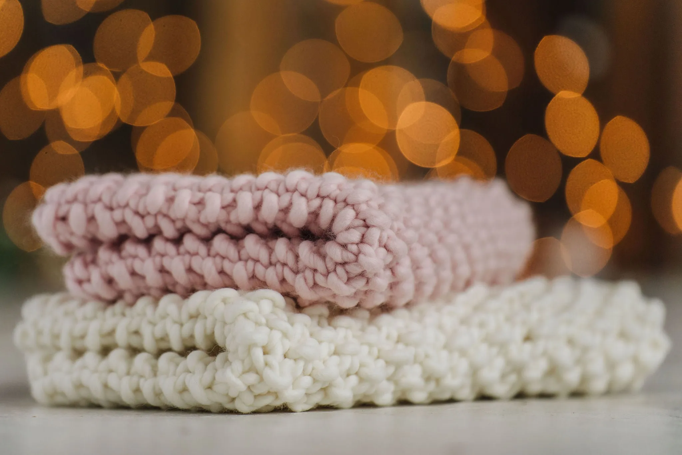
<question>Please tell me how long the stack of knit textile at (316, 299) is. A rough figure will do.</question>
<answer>27 centimeters.</answer>
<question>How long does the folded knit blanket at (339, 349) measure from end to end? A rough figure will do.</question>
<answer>27 centimeters.</answer>
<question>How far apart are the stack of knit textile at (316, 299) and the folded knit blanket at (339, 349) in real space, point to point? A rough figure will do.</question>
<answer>2 centimeters.</answer>
